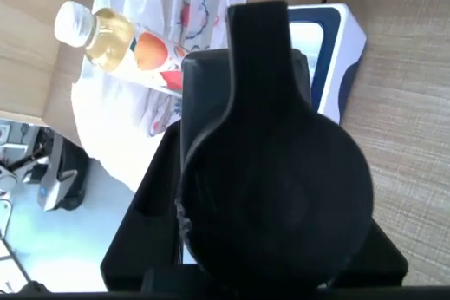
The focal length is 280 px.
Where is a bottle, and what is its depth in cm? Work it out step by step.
Position in the image: (133, 54)
Opposite edges: (108, 72), (134, 22)
Apparent span = √((134 - 108)² + (72 - 22)²) = 56 px
Real span ≈ 6.0 cm
Depth = focal length · real span / apparent span = 280 · 6.0 / 56 = 30.0 cm
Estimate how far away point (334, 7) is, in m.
0.223
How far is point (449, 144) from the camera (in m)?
0.220
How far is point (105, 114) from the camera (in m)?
0.401
